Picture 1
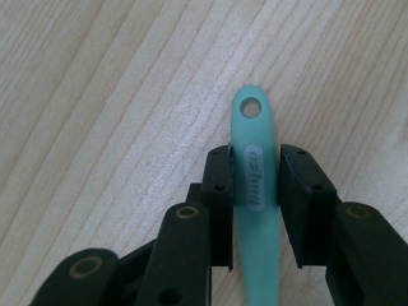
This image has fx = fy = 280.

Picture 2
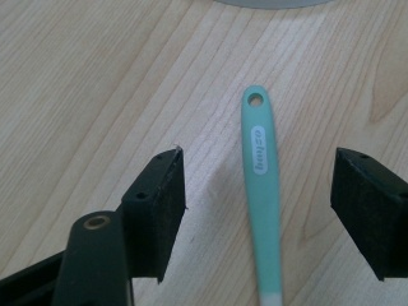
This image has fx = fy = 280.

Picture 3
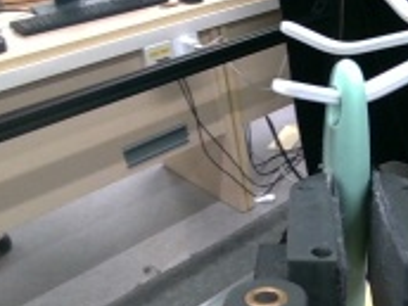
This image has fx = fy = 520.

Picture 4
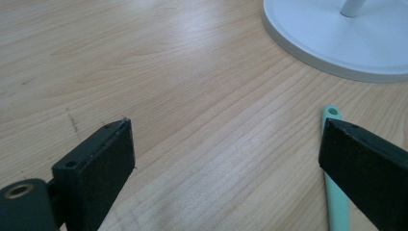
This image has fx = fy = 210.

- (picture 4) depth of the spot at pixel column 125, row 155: 9 cm
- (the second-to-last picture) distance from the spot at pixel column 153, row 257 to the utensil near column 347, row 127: 169 cm
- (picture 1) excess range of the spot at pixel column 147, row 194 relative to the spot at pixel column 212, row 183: 4 cm
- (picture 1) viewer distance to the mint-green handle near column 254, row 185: 9 cm
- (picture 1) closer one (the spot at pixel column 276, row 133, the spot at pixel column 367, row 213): The spot at pixel column 367, row 213
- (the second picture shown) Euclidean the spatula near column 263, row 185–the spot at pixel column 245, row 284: 5 cm
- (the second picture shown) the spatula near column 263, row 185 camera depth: 14 cm
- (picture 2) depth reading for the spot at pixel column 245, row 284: 14 cm
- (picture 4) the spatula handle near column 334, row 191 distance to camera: 14 cm
